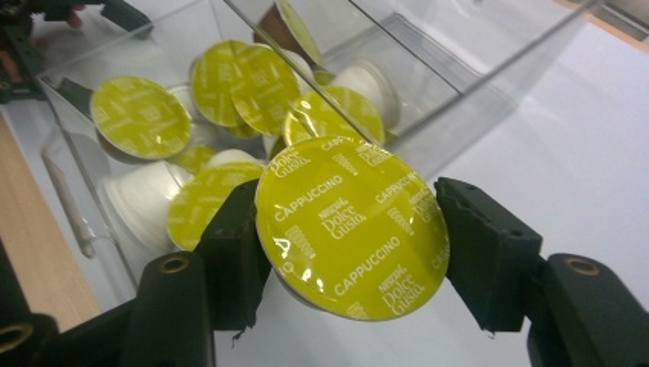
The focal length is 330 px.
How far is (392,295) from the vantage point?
3.00 inches

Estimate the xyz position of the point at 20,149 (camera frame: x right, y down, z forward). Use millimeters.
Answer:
(-248, -28, 271)

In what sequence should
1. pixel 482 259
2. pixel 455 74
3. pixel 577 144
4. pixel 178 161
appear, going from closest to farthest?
pixel 482 259, pixel 178 161, pixel 577 144, pixel 455 74

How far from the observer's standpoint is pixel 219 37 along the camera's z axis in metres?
0.225

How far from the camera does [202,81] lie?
0.199m

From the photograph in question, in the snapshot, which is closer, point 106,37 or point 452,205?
point 452,205

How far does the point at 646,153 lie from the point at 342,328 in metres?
0.285

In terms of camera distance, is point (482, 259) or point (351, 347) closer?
point (482, 259)

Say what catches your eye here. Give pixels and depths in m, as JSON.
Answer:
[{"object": "box wall", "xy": [427, 98], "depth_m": 0.296}]

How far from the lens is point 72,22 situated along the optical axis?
299 millimetres

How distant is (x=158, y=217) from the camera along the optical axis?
0.157 meters

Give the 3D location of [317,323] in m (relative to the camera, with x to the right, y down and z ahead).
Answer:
(-0.004, 0.089, 0.210)

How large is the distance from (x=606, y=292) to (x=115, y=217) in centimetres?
17.4

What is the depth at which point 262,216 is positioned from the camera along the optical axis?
0.082 metres

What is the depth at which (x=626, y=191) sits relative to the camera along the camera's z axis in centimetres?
25.5

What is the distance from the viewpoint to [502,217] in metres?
0.073

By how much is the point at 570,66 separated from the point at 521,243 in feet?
1.118
